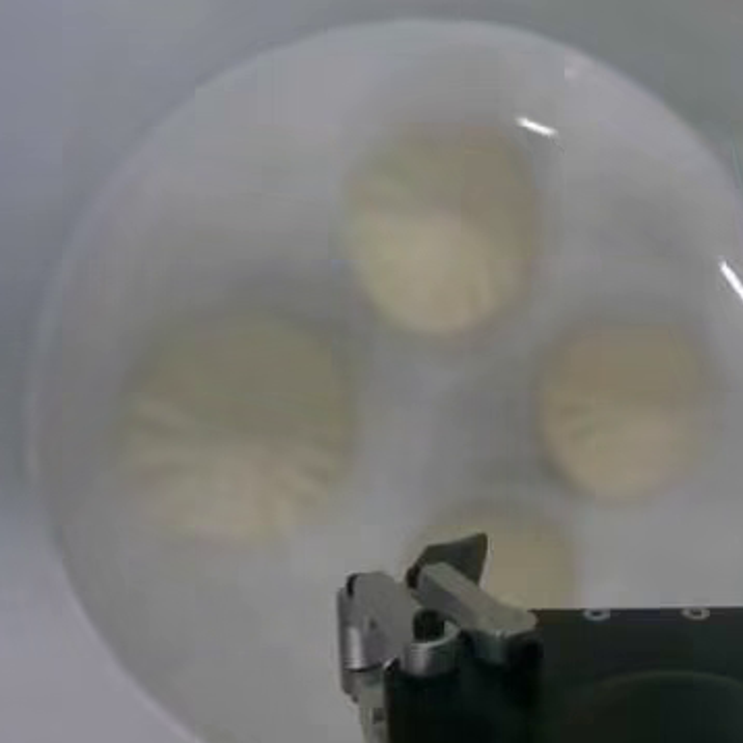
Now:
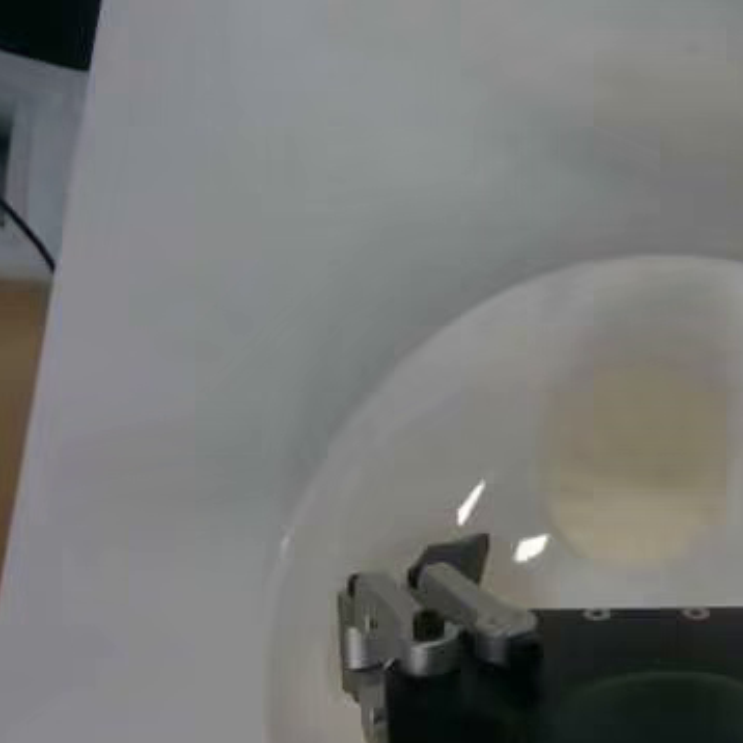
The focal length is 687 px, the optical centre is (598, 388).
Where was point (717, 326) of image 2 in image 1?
[511, 103]
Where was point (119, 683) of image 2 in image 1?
out of view
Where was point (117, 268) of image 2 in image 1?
out of view
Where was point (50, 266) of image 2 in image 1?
out of view
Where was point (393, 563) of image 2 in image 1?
[185, 340]
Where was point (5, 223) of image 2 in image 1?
out of view
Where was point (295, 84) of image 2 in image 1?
out of view
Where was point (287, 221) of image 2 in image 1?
out of view
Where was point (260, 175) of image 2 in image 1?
out of view
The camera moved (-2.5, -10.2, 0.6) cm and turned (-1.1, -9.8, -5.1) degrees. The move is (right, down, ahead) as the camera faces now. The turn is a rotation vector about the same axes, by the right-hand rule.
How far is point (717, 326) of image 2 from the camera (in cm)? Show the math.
In image 1: (511, 103)
Lens distortion: small
With the camera's turn undone = (511, 103) rotated by (1.1, 9.8, 5.1) degrees = (655, 87)
Disparity in y = 87 - 326 = -239 px
Pixels from centre = 87 - 388 = -301 px
Depth = (focal length × move down - pixels from centre × move ahead) / disparity = (687 × (-10.2) - (-301) × 0.6) / (-239) = (-7007.4 - (-180.6)) / (-239) = -6826.8 / (-239) = 28.6 cm
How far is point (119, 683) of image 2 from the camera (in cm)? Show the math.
In image 1: out of view, so can't triangulate
Estimated depth ≈ 25.3 cm
